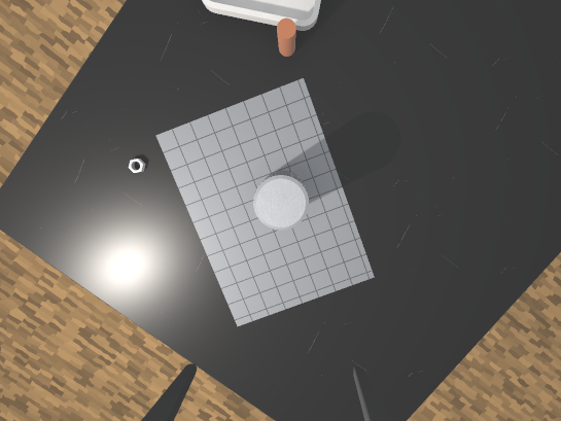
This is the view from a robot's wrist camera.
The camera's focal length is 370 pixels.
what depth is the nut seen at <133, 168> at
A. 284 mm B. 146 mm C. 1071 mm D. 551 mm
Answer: D
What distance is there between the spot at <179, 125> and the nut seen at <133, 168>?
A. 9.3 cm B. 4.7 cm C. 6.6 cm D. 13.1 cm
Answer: A
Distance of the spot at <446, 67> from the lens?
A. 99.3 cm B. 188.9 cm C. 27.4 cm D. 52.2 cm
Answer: D
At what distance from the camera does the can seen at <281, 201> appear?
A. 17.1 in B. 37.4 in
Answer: A
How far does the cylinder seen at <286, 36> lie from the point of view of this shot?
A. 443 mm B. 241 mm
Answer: A
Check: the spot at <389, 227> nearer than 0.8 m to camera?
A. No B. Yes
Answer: B
